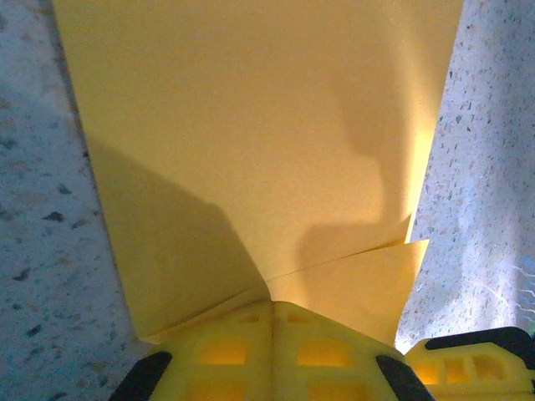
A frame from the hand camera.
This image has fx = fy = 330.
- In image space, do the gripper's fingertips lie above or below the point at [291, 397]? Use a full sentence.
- The gripper's fingertips appear above the point at [291, 397] in the picture.
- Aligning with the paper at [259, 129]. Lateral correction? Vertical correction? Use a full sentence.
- In its own frame, the gripper should go toward the paper at [259, 129] by 0.1 in left and 2.1 in up.
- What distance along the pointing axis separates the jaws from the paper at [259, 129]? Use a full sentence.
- The forward distance from the fingertips along the gripper's pointing direction to the paper at [259, 129] is 0.2 in.
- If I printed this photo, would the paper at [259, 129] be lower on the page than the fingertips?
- No.
